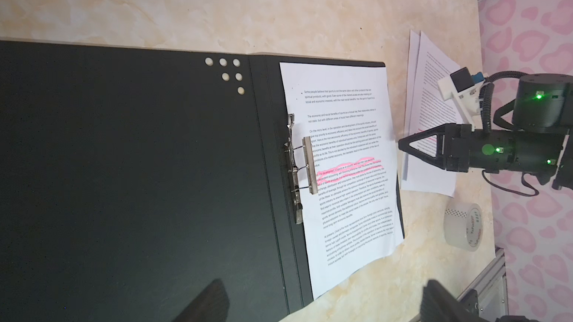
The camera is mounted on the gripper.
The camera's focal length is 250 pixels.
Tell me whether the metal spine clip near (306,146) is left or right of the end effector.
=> left
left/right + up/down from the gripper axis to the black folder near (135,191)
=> left by 16.9 centimetres, then down by 4.5 centimetres
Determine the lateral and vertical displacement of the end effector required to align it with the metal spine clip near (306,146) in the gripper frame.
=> left by 1.8 centimetres, then down by 4.6 centimetres
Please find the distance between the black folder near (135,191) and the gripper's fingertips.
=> 21.7 centimetres
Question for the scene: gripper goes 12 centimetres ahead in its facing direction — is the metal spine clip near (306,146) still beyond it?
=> yes
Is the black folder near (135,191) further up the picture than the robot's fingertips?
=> yes
